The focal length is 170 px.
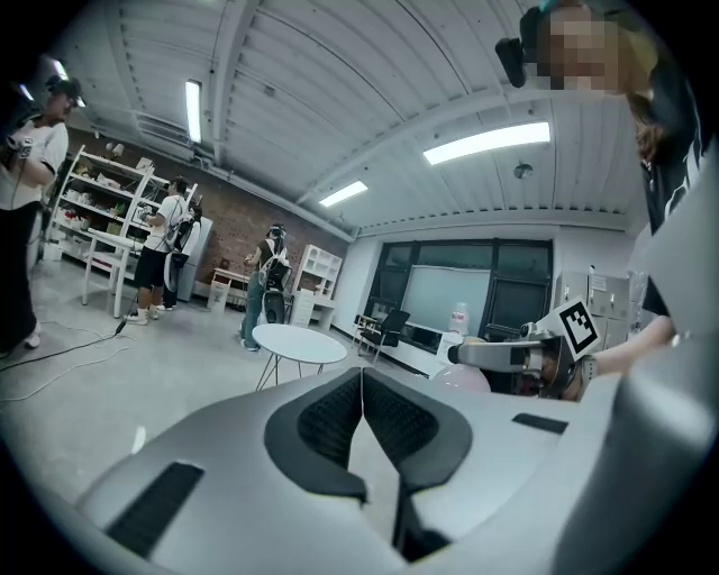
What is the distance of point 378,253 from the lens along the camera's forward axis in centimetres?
423.5

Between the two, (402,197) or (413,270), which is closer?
(402,197)

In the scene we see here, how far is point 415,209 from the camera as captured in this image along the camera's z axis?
3.021m

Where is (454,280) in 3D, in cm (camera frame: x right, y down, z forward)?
(173.6, -12.8, 290.6)

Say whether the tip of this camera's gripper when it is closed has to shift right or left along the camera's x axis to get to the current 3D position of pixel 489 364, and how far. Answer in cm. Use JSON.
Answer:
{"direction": "right", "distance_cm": 12.9}

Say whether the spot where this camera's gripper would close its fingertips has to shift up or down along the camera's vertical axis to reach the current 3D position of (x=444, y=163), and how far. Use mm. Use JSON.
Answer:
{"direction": "up", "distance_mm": 1646}

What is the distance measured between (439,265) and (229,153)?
471.8 centimetres

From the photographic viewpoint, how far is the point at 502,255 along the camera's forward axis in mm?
2370

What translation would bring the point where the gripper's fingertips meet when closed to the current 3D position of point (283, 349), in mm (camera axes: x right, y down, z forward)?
(-336, 215, 554)

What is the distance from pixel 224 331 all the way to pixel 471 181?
3954 mm

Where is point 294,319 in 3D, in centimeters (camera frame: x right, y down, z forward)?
(-141.7, 70.2, 349.4)

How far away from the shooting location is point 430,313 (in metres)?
3.078

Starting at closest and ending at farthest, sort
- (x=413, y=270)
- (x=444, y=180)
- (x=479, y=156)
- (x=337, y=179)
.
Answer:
(x=479, y=156), (x=444, y=180), (x=337, y=179), (x=413, y=270)

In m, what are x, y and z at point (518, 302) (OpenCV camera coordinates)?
(2.435, 0.241, 2.057)

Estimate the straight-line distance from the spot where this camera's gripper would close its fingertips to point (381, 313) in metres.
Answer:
3.921

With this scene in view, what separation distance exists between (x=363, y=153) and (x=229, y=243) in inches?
122.08

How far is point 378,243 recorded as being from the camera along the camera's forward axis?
4.181 meters

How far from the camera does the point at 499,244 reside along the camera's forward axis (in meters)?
2.416

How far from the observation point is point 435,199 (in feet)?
8.289

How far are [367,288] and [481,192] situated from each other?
9.945 ft

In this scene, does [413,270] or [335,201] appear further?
[413,270]

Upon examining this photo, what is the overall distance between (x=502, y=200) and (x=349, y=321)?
384.1 cm

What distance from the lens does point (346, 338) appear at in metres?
3.789

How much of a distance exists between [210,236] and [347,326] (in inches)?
143.06

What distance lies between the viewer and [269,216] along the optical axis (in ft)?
11.275

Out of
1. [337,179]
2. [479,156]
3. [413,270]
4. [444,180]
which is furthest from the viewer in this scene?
[413,270]

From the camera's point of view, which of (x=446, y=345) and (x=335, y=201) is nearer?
(x=446, y=345)
